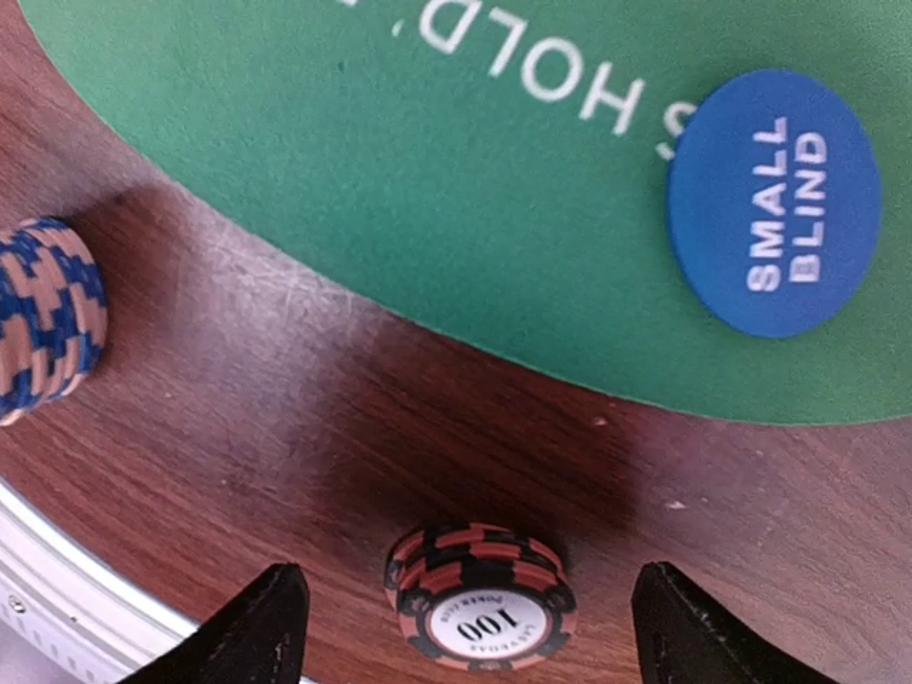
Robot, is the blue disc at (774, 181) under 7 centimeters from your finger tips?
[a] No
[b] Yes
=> a
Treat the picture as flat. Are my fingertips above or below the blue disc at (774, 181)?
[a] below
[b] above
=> a
